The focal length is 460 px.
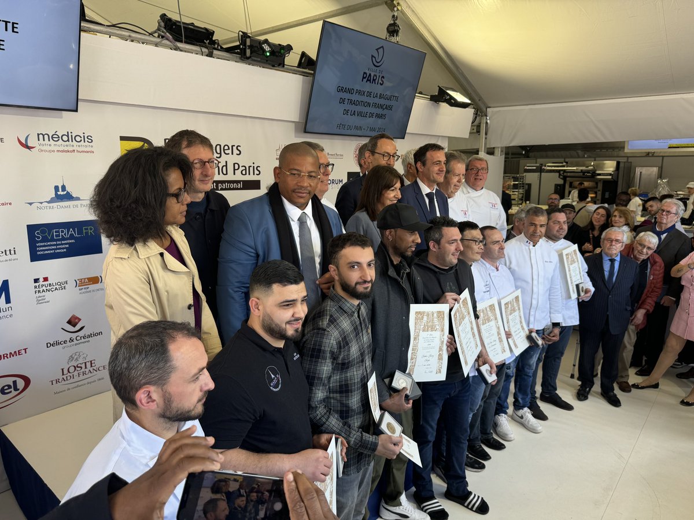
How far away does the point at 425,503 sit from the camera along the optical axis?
9.09 feet

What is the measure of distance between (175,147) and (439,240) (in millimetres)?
1471

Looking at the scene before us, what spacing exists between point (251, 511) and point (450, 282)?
7.09 feet

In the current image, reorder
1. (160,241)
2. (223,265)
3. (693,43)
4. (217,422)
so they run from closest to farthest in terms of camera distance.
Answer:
(217,422)
(160,241)
(223,265)
(693,43)

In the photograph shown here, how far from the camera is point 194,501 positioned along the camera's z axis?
675 mm

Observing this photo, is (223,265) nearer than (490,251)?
Yes

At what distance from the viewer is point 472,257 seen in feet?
9.76

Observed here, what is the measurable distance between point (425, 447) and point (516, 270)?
5.42 ft

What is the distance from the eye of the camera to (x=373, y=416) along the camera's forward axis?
2.05 meters

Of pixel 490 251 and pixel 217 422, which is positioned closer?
pixel 217 422

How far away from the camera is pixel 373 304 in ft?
7.45

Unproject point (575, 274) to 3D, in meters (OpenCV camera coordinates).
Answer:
(1.96, 0.13, 3.96)

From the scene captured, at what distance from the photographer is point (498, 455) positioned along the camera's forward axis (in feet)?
11.5

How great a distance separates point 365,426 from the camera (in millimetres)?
2072

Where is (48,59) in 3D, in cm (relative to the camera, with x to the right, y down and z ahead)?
(-173, -116, 266)

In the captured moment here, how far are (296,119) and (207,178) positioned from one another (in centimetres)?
261

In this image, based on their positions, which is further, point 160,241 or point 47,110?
point 47,110

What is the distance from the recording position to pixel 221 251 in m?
2.20

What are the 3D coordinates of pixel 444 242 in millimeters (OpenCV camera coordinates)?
(547, -96, 2578)

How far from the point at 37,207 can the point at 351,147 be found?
349 centimetres

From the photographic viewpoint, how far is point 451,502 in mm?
2928

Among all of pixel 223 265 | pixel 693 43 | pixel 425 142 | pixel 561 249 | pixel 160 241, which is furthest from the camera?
pixel 425 142

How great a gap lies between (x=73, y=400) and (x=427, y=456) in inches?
97.5
